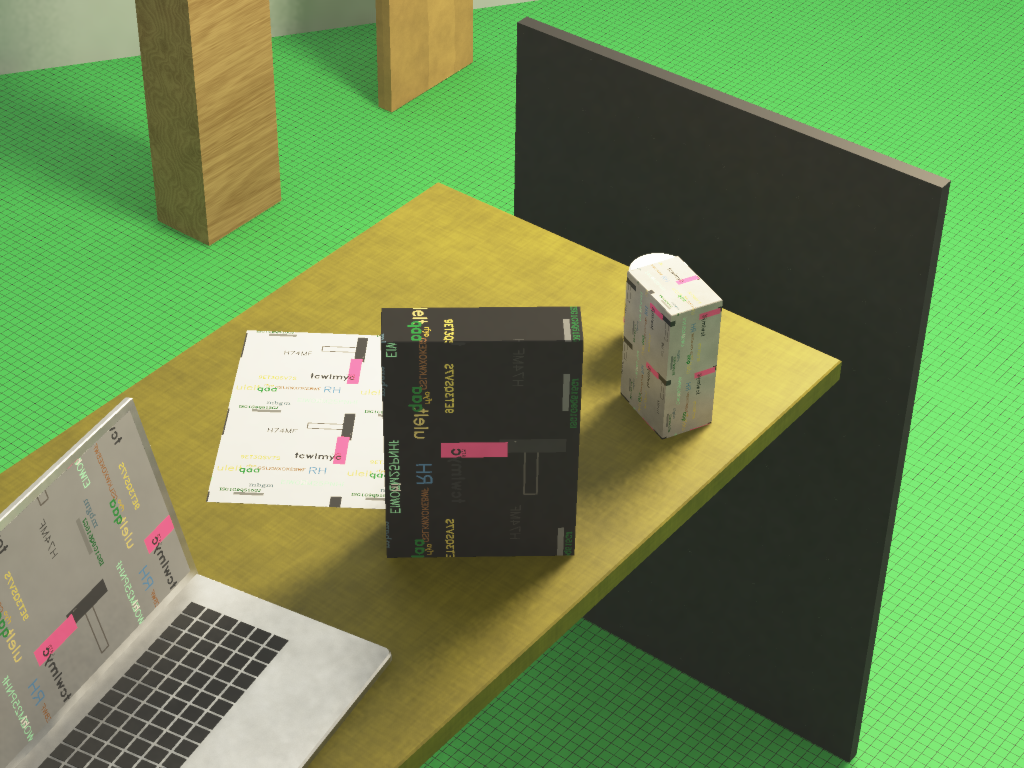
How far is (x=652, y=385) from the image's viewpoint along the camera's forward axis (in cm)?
231.6

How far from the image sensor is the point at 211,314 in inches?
152.33

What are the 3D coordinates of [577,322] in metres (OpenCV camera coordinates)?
(0.062, -0.058, 2.041)

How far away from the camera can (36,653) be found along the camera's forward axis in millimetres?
1952

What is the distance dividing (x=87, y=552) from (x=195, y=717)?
18.2 centimetres

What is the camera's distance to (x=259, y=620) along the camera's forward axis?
2091 millimetres

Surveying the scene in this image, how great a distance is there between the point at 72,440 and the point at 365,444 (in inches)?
12.32

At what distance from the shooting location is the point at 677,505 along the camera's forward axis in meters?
2.250

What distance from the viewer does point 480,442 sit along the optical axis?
2.091 m

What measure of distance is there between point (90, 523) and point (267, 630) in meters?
0.204

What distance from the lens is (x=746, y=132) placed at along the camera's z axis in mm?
2603

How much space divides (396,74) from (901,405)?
77.45 inches

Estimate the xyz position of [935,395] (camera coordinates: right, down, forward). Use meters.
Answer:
(0.725, 0.020, 3.715)

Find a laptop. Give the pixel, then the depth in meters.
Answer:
[150, 633], 2.075 meters

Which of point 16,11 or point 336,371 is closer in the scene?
point 336,371

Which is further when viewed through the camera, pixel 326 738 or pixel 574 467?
pixel 574 467

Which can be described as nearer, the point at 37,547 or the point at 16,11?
the point at 37,547

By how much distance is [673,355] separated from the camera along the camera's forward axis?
2266 mm
